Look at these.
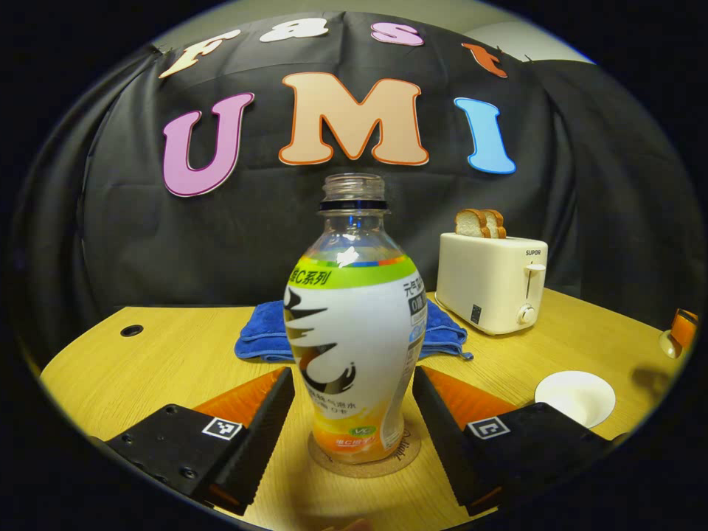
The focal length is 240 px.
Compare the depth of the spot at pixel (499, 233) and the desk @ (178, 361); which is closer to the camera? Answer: The desk @ (178, 361).
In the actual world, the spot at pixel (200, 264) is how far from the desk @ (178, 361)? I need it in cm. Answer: 32.9 centimetres.
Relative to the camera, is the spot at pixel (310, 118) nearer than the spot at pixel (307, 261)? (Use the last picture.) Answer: No.
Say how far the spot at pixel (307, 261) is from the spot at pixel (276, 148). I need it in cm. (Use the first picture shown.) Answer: 50.1 centimetres.
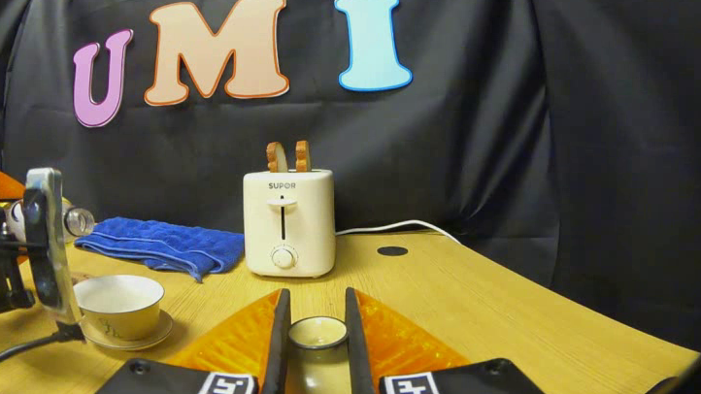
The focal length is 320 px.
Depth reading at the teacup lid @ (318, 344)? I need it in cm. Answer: 12.0 centimetres.
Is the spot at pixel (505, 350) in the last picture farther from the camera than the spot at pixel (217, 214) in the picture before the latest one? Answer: No.
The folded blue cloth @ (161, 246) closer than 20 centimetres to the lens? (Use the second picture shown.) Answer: No.
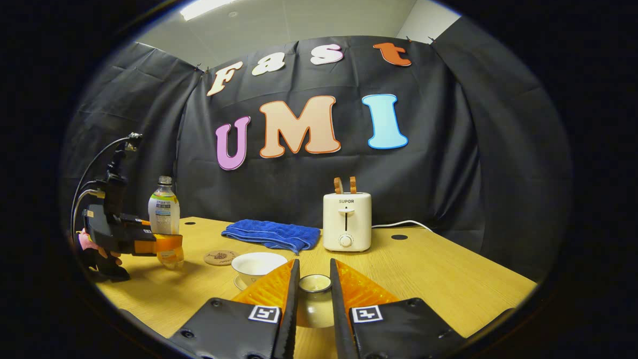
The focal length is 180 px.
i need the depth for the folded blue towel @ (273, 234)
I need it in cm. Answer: 50.9 centimetres.
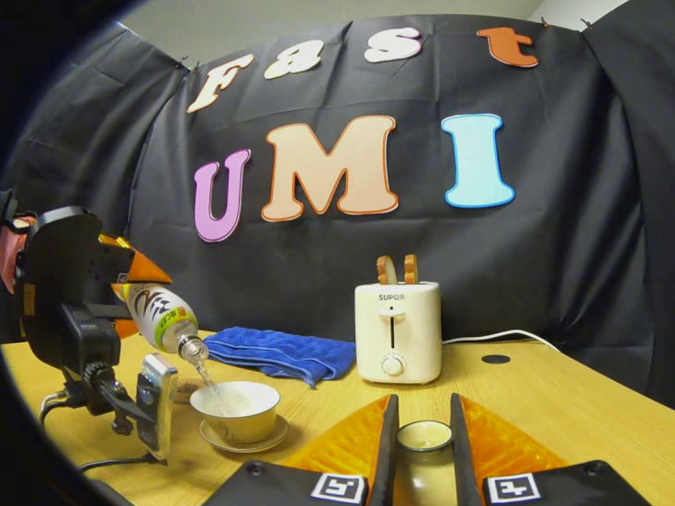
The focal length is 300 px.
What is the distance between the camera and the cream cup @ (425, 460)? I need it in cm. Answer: 9.2 centimetres.
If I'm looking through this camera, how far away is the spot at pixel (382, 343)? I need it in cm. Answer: 42.5 centimetres.
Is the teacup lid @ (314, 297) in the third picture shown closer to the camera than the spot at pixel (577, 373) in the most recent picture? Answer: Yes.
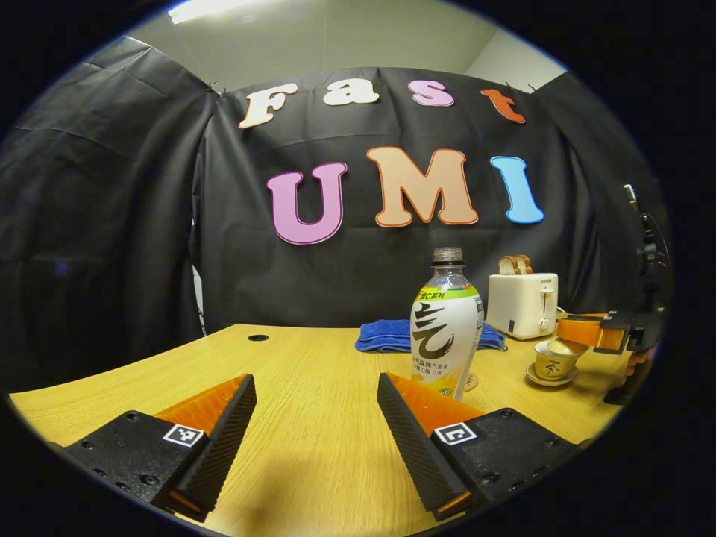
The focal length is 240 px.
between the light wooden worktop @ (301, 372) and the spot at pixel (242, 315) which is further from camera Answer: The spot at pixel (242, 315).
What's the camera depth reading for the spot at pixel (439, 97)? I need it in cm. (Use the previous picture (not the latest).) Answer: 73.3 centimetres.
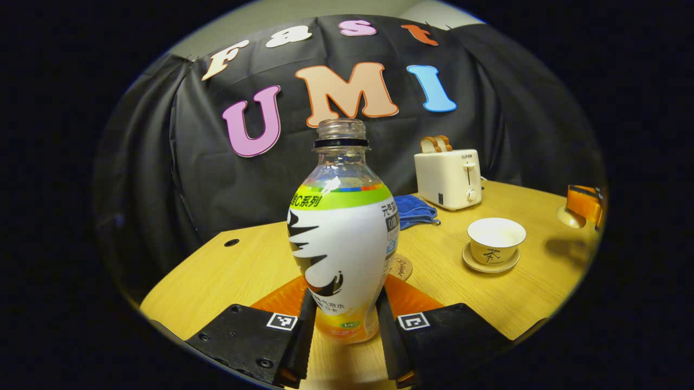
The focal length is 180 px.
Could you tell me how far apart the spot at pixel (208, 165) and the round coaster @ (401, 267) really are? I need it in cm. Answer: 81.0 centimetres.
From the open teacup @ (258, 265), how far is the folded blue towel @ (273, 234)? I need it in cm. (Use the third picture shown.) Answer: 26.2 centimetres.
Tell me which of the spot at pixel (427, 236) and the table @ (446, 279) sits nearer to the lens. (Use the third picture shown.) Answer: The table @ (446, 279).
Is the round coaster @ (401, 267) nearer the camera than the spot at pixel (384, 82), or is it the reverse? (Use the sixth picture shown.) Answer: The round coaster @ (401, 267).
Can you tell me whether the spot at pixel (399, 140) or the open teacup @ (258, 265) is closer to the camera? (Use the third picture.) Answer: The open teacup @ (258, 265).
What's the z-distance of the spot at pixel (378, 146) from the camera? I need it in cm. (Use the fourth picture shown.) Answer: 76.5 centimetres.
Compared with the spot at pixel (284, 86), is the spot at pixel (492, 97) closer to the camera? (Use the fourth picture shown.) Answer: Yes.
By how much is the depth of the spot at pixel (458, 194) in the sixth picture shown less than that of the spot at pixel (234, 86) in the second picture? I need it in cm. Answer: 32.2 centimetres.
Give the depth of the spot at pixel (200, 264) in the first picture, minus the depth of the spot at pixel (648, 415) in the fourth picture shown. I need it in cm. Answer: 35.9 centimetres.
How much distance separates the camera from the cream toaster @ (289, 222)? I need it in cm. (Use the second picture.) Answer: 43.5 centimetres.
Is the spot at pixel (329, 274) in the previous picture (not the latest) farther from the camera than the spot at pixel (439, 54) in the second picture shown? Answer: Yes.
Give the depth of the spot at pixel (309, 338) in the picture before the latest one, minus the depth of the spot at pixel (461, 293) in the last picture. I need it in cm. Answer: 43.2 centimetres.
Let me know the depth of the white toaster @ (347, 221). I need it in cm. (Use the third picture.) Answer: 42.9 centimetres.
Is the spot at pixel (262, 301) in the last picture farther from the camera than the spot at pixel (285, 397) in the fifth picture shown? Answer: No.
